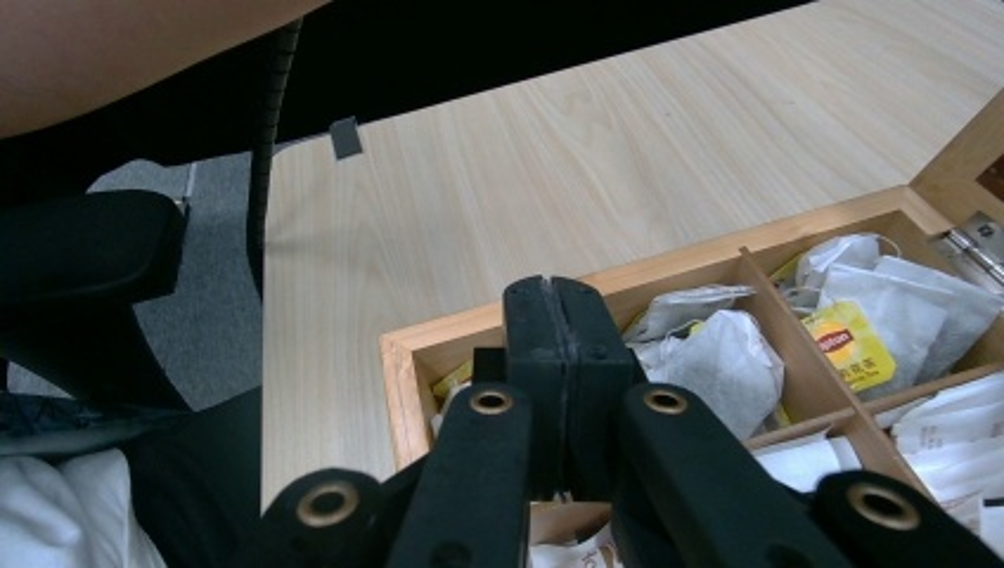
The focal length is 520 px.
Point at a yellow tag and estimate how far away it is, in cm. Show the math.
Position in the image: (846, 337)
Opposite edges: (828, 309), (877, 384)
Size in pixels = √((877 - 828)² + (384 - 309)²) = 90 px
True size ≈ 3.1 cm
Distance from the camera = focal length × true size / size in pixels = 520 × 3.1 / 90 = 17.9 cm
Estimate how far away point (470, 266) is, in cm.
31.5
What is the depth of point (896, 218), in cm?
20.8
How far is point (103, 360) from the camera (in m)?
0.361
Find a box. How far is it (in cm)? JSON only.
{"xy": [950, 202], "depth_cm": 20.2}
